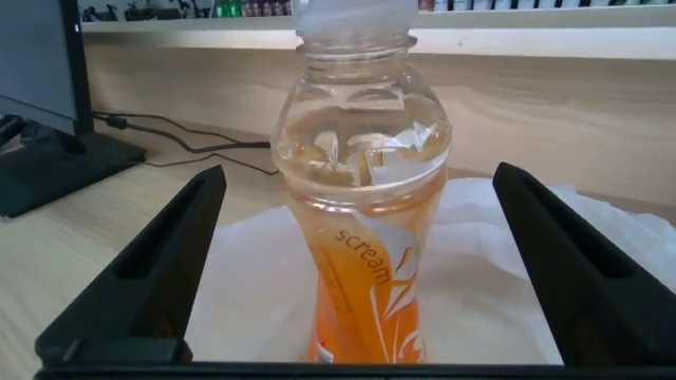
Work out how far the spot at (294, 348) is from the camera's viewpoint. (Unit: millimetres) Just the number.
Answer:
206
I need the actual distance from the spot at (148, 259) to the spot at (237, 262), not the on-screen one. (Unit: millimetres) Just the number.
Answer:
193
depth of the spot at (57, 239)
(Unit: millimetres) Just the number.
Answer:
308
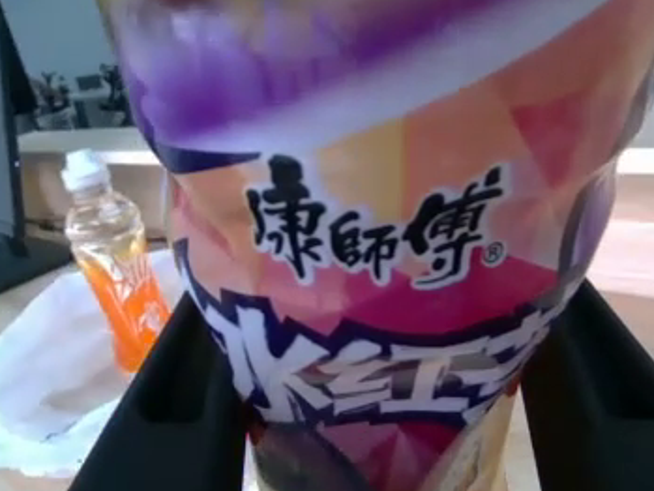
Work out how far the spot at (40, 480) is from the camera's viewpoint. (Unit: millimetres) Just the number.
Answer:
463
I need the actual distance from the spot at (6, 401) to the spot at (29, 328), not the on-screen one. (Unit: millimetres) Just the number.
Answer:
67
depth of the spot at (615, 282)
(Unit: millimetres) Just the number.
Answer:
566
